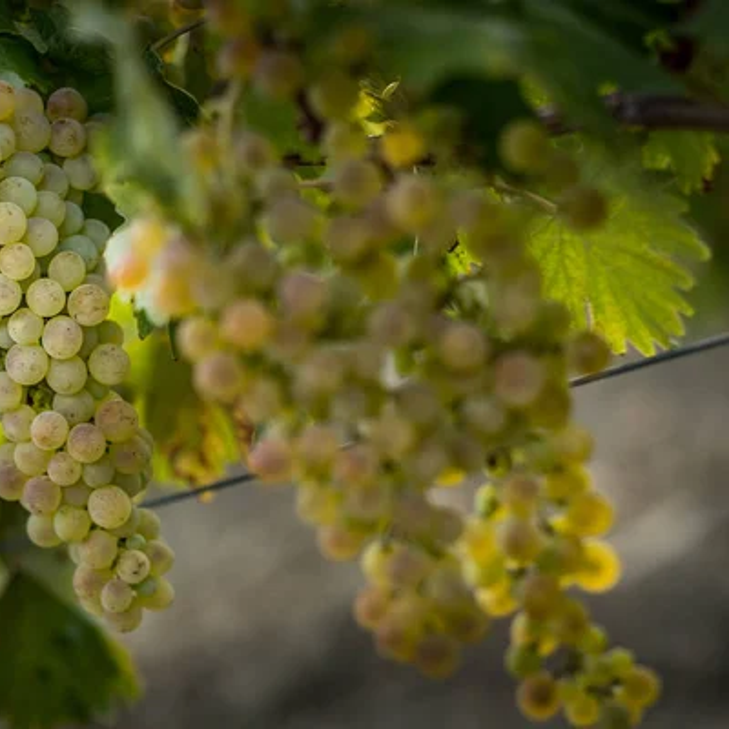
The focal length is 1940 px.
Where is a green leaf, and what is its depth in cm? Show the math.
Location: (624, 263)
Edges: (604, 159), (642, 352)
Size in pixels = √((642 - 604)² + (352 - 159)²) = 197 px
True size ≈ 7.0 cm
Depth = focal length · true size / size in pixels = 1940 · 7.0 / 197 = 68.9 cm
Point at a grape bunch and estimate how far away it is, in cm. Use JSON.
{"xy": [0, 318], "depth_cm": 64.0}
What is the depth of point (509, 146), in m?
0.505
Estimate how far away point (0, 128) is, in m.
0.637
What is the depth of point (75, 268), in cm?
63.1
